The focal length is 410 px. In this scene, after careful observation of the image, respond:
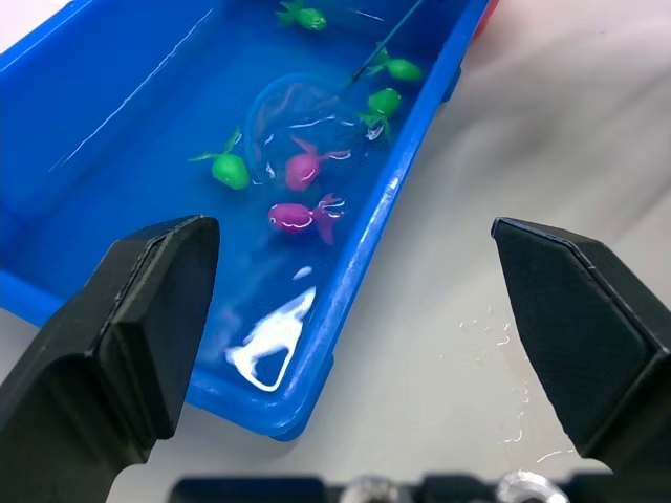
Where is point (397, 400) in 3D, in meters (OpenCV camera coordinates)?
(0.029, 0.066, 0.184)

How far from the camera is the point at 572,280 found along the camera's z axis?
6.9cm

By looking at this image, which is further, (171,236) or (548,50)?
(548,50)

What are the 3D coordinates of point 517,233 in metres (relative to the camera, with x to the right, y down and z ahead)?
(0.040, -0.004, 0.089)

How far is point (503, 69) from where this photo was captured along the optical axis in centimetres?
29.4

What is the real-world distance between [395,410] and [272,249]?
0.09m

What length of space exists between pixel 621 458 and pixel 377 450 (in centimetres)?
12.5

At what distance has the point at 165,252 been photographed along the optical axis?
0.223 ft

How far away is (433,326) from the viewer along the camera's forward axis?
0.20 m

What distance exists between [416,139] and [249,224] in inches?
3.51

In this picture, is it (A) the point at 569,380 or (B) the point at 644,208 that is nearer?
(A) the point at 569,380

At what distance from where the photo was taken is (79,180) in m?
0.21

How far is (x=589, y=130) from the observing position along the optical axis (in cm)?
27.3

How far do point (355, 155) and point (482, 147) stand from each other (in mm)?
88

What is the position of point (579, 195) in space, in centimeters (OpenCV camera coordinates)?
(15.0, -3.5, 24.8)

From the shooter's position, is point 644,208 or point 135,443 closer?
point 135,443

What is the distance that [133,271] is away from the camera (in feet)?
0.21

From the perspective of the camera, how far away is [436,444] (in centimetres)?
17.7

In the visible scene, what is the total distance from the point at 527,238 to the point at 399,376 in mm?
121

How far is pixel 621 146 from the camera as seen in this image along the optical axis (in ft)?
0.88

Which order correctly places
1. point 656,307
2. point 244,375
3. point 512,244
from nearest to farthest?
point 656,307, point 512,244, point 244,375

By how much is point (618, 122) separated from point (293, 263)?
25.0 cm

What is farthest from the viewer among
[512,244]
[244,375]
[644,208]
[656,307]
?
[644,208]
